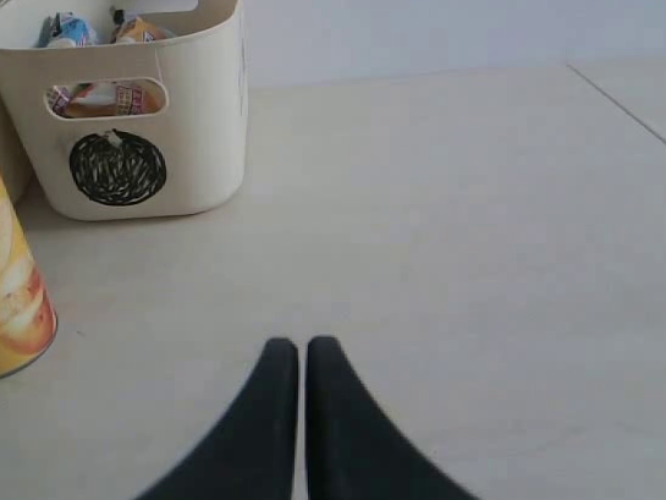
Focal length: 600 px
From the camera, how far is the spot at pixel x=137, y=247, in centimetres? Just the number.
43.8
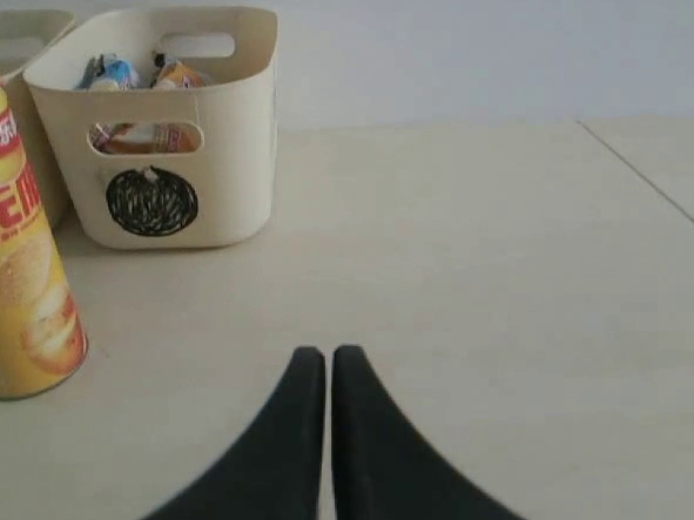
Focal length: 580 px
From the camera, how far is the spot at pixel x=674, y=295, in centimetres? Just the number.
43.1
